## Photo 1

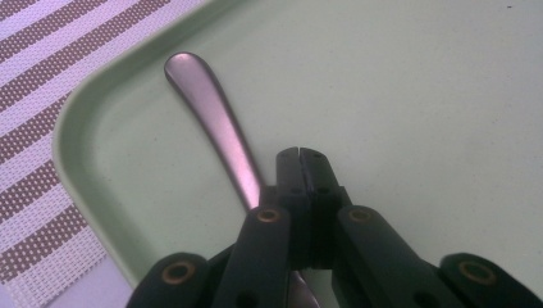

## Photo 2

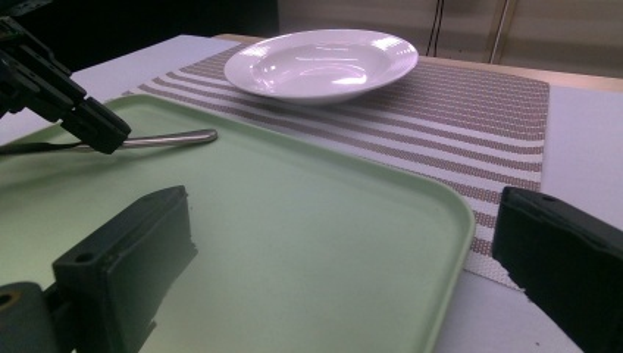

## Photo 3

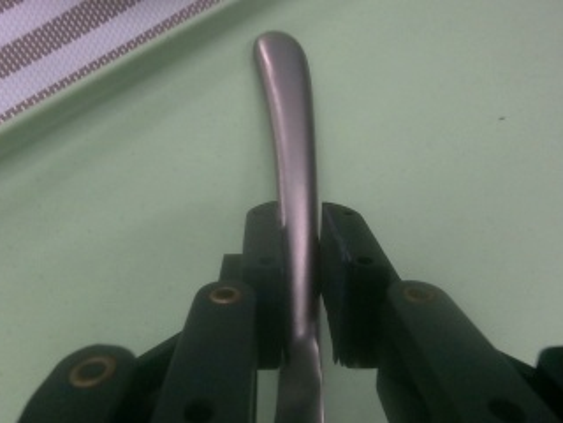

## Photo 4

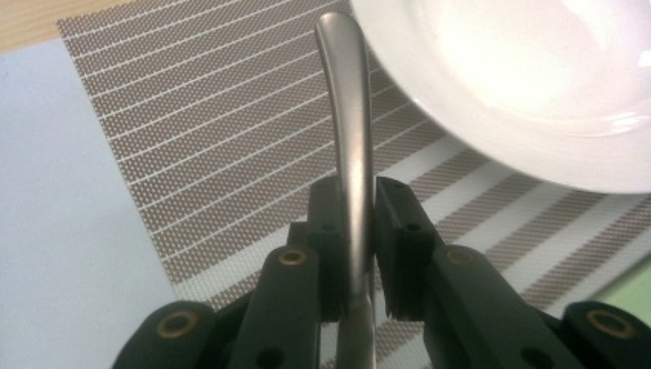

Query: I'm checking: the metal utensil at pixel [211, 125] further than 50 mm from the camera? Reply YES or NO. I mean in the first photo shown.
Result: YES.
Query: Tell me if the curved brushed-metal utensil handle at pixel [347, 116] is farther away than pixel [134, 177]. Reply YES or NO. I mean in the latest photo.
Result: NO.
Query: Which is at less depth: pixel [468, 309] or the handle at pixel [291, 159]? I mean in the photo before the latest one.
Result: The handle at pixel [291, 159].
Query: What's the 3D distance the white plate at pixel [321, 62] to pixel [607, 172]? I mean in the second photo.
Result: Roughly 303 mm.
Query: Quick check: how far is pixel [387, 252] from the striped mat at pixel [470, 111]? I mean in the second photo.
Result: Roughly 194 mm.
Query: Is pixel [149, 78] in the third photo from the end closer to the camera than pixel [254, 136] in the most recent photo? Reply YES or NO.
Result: NO.
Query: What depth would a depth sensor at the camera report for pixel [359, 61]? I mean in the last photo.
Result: Roughly 110 mm.
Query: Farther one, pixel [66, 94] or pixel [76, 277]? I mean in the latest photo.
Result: Pixel [66, 94].
